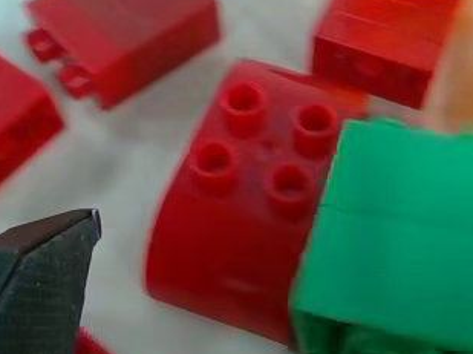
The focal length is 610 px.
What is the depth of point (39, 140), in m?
0.136
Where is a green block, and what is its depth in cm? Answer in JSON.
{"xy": [409, 258], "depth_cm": 9.4}
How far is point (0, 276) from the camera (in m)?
0.071
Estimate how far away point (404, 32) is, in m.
0.133
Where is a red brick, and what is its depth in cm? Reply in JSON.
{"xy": [244, 195], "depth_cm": 11.1}
